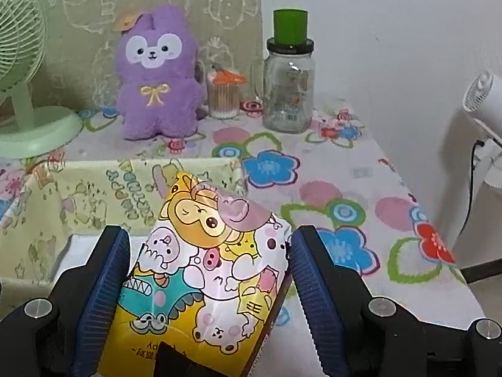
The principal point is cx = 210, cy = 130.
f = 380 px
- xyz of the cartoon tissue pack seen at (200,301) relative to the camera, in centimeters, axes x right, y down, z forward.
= -0.3, 4.6, 10.1
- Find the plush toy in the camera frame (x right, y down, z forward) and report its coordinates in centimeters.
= -7.6, -6.4, 56.4
